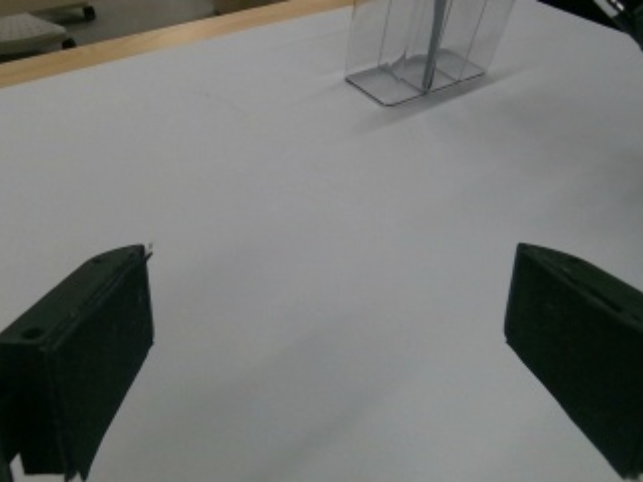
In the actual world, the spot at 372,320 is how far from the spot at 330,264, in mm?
approx. 41 mm
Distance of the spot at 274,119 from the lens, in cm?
approx. 33.5 cm
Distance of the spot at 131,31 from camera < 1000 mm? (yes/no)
no
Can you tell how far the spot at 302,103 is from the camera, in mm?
approx. 355 mm
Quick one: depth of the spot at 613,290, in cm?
approx. 7.8 cm
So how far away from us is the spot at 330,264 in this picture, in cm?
approx. 24.3 cm
